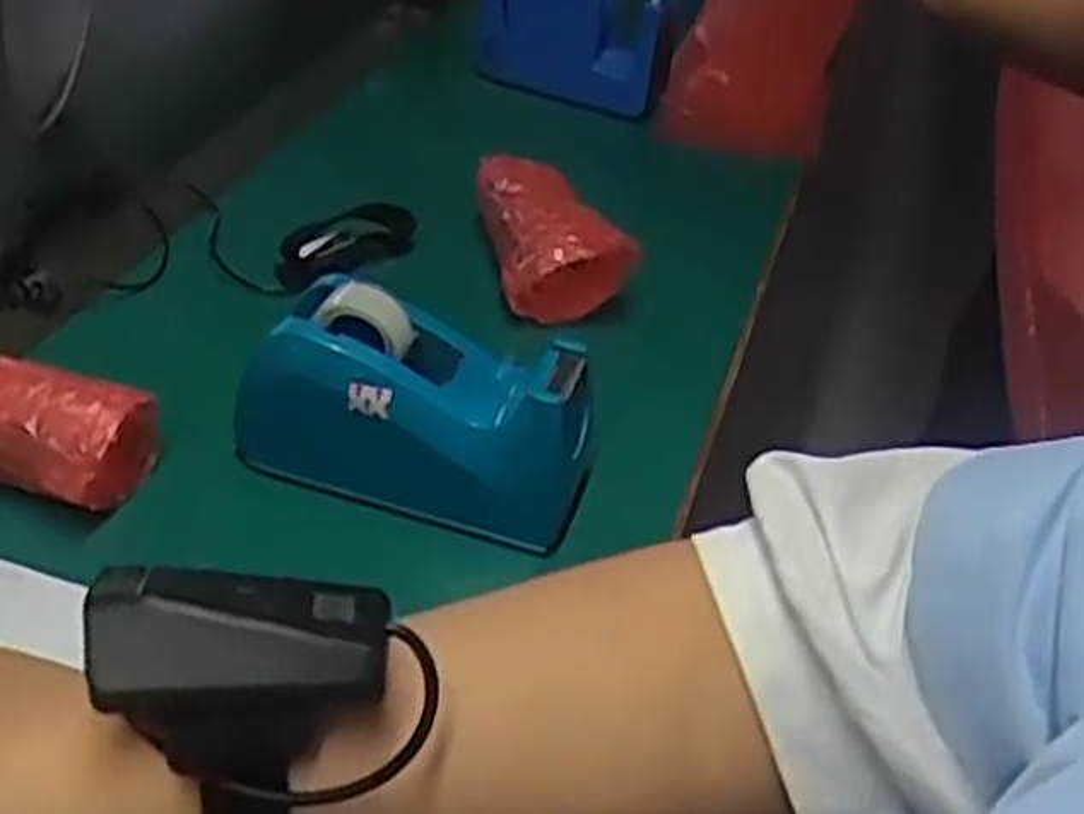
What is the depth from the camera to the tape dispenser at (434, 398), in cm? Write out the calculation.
Edge pixels: (246, 366), (592, 469)
Actual size across the view ≈ 14.6 cm
Size in pixels = √((592 - 246)² + (469 - 366)²) = 361 px
Focal length ≈ 1150 px
Distance from the camera = focal length · actual size / size in pixels = 1150 · 14.6 / 361 = 46.5 cm
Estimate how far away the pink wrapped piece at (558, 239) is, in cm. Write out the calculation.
Edge pixels: (543, 162), (543, 324)
Actual size across the view ≈ 8.7 cm
Size in pixels = 324 - 162 = 162 px
Distance from the camera = focal length · actual size / size in pixels = 1150 · 8.7 / 162 = 61.8 cm
